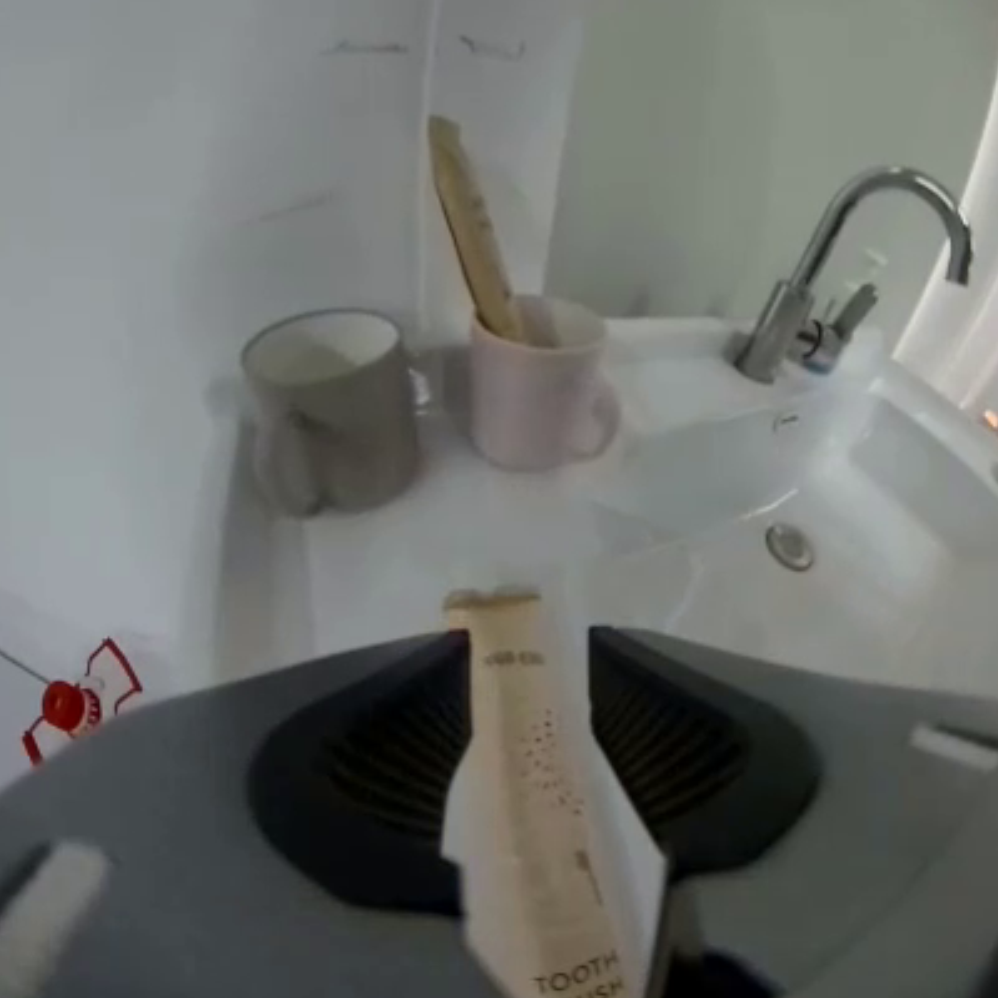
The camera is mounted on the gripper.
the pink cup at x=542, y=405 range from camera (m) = 0.21
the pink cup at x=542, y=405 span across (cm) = 8
